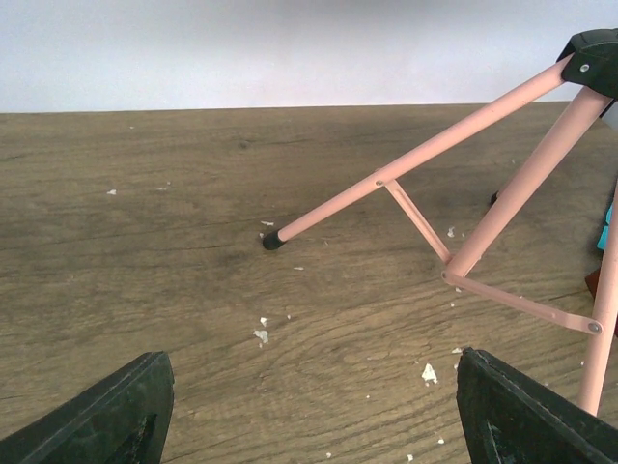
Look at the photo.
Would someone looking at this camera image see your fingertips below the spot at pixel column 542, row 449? No.
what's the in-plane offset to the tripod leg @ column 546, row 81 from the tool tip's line 5.6 in to the right / 2.4 in up.
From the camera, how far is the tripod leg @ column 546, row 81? 9.0 in.
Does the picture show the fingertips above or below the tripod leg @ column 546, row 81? Below.
